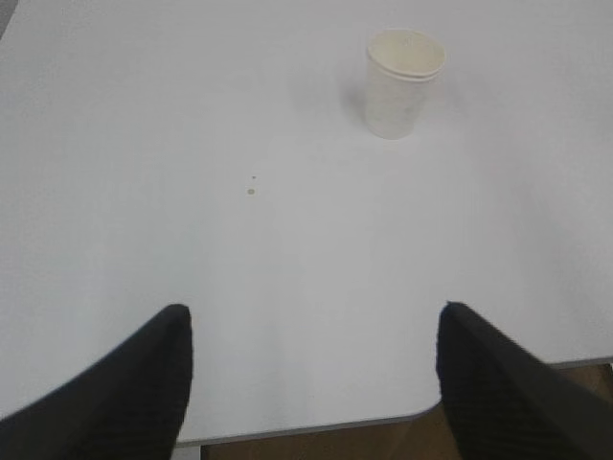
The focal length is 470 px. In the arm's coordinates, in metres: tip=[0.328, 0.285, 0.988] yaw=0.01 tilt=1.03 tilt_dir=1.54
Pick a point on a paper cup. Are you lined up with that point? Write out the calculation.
Paper cup: pixel (402, 81)
Spot straight below the gripper: below the picture
Offset right in the picture ≈ 0.092 m
Offset up in the picture ≈ 0.311 m
Picture right, in the arm's axes = (cos(yaw), sin(yaw)) = (cos(0.01), sin(0.01)) = (1.000, 0.010)
Picture up, in the arm's axes = (-sin(yaw), cos(yaw)) = (-0.010, 1.000)
Move = offset right · picture right + offset up · picture up = 0.092 · (1.000, 0.010) + 0.311 · (-0.010, 1.000) = (0.089, 0.312) m
Target = tip + move = (0.328, 0.285) + (0.089, 0.312) = (0.417, 0.597) m
Distance to move = √(0.089² + 0.312²) = 0.324 m
Lined up (within 0.02 m)? 0.324 ≥ 0.02, so no
